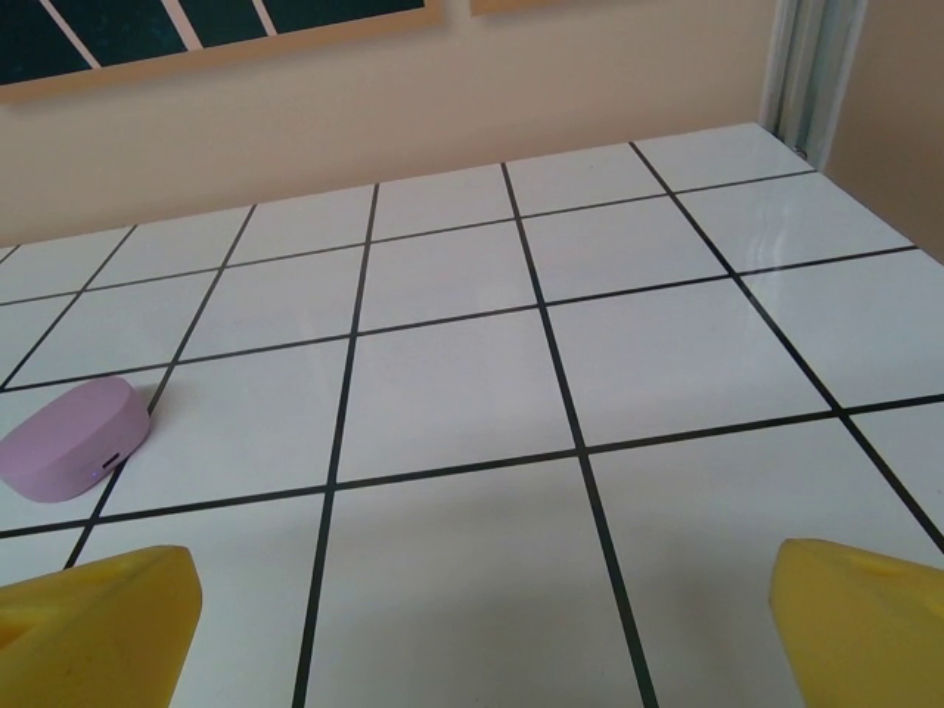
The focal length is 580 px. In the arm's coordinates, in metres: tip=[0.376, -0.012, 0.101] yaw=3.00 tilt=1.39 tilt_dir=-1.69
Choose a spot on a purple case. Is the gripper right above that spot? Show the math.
Purple case: pixel (74, 438)
Spot straight below the gripper: below the picture
Gap right in the picture ≈ -0.177 m
Gap up in the picture ≈ 0.118 m
Picture right, in the arm's axes = (cos(yaw), sin(yaw)) = (cos(3.00), sin(3.00)) = (-0.990, 0.141)
Picture up, in the arm's axes = (-sin(yaw), cos(yaw)) = (-0.141, -0.990)
Move = gap right × picture right + gap up × picture up = -0.177 × (-0.990, 0.141) + 0.118 × (-0.141, -0.990) = (0.159, -0.142) m
Target = tip + move = (0.376, -0.012) + (0.159, -0.142) = (0.535, -0.154) m
Length of the move = √(0.159² + (-0.142)²) = 0.213 m
Lined up (within 0.02 m)? 0.213 ≥ 0.02, so no
